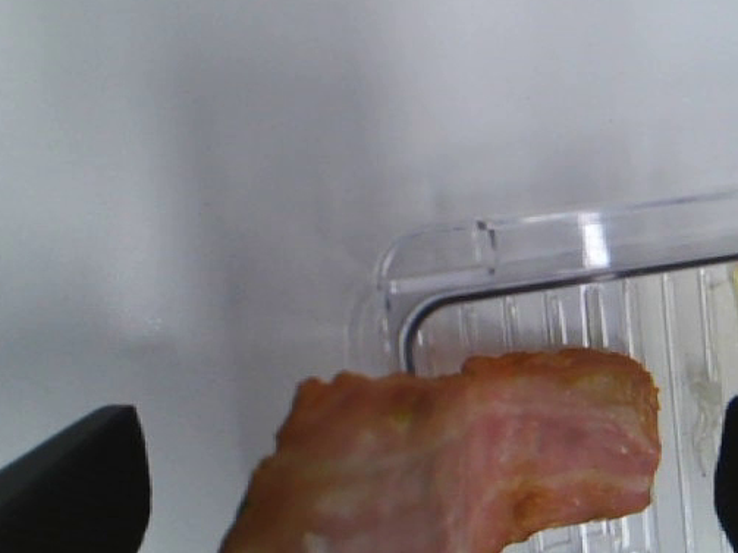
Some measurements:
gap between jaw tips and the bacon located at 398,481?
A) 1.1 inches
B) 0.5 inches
B
